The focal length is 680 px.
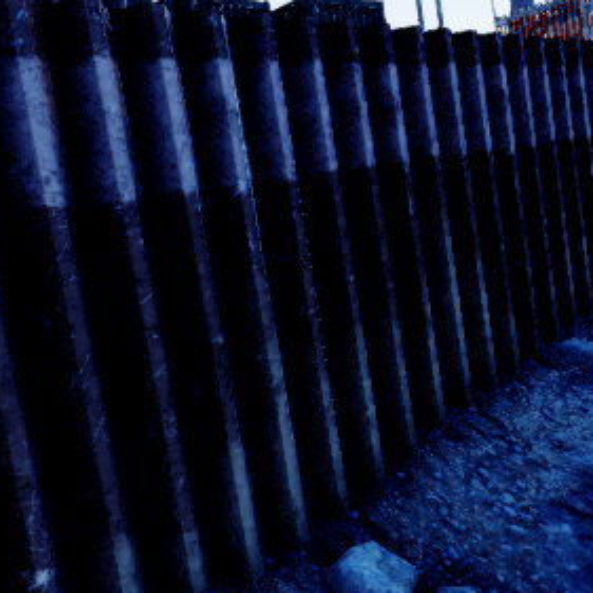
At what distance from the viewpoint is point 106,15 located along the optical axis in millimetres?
4136

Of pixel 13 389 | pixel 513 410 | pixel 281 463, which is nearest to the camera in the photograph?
pixel 13 389

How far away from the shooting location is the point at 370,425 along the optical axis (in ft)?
19.0

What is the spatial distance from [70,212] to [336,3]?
38.4 feet

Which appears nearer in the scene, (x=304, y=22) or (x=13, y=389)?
(x=13, y=389)

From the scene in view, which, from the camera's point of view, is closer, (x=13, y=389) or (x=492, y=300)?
(x=13, y=389)

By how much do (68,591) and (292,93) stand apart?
3.92m

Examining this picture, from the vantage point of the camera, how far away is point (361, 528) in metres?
5.47

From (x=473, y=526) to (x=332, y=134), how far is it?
132 inches

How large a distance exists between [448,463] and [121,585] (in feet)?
10.6

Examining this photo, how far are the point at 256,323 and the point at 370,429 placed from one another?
5.07ft

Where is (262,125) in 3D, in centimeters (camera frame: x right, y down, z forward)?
(-28, -129, 509)

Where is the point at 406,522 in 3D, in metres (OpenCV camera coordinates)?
(0.84, 1.81, 5.60)

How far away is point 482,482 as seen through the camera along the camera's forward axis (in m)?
6.05

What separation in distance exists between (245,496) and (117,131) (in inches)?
104

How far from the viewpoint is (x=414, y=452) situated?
20.4ft

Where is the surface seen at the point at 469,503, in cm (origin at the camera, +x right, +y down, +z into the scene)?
(138, 170, 583)

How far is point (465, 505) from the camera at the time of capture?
581cm

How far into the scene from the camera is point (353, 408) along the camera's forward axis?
576 cm

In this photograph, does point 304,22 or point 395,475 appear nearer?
point 304,22

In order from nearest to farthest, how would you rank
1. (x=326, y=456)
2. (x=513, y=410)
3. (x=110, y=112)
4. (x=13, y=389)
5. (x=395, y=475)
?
(x=13, y=389) < (x=110, y=112) < (x=326, y=456) < (x=395, y=475) < (x=513, y=410)

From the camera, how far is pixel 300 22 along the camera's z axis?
534 cm

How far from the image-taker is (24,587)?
3.63m
